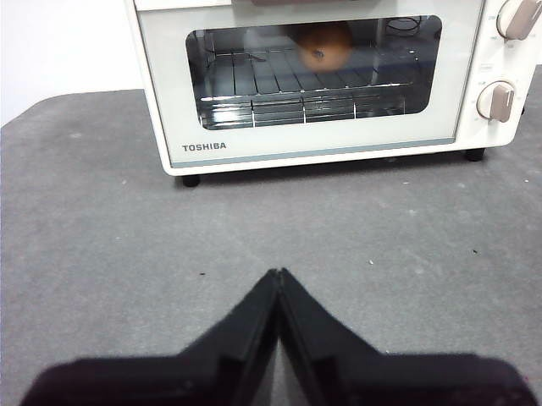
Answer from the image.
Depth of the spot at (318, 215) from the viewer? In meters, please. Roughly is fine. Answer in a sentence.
The spot at (318, 215) has a depth from the camera of 0.36m.
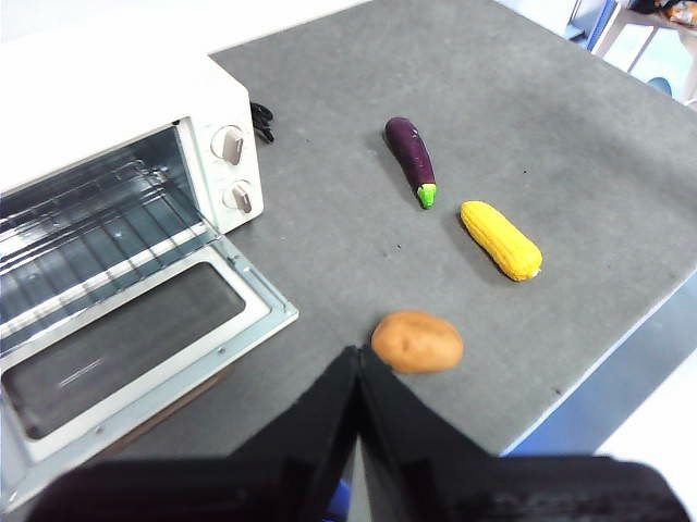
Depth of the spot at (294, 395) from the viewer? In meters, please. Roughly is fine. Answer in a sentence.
The spot at (294, 395) has a depth from the camera of 0.51m.
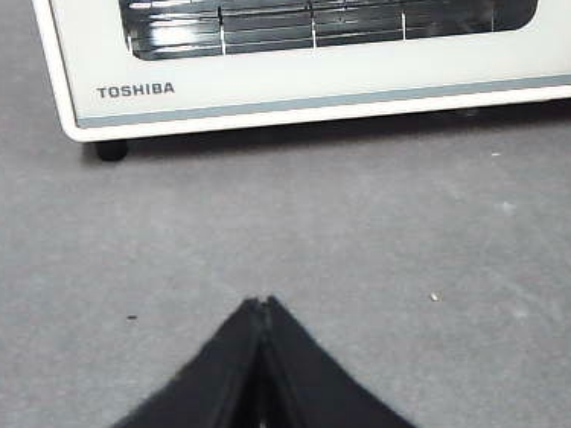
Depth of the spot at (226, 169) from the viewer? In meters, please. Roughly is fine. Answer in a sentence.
The spot at (226, 169) has a depth from the camera of 0.40m.
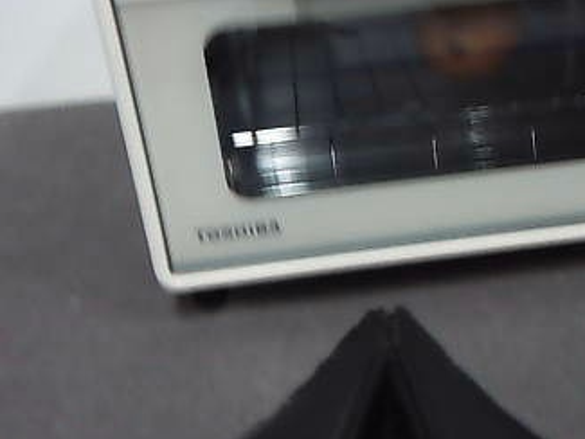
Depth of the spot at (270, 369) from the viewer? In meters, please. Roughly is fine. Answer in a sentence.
The spot at (270, 369) has a depth from the camera of 0.40m.
